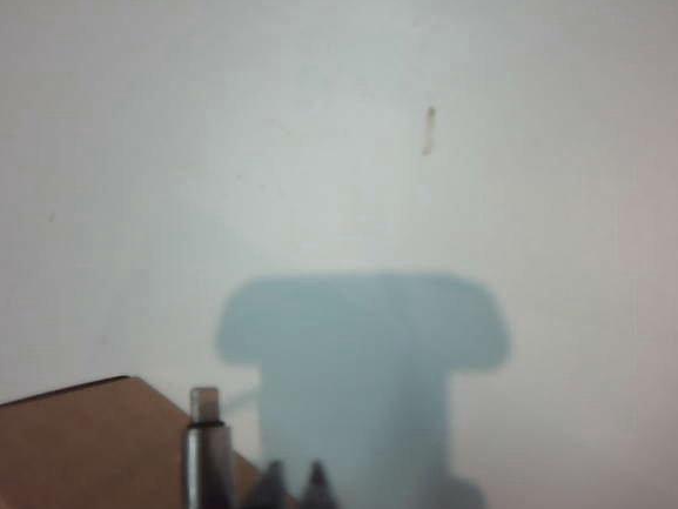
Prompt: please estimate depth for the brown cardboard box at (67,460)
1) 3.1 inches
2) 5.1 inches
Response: 2

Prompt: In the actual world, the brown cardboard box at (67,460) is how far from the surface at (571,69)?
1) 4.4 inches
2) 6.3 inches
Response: 2

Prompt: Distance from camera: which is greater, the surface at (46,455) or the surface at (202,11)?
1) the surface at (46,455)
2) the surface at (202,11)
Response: 2

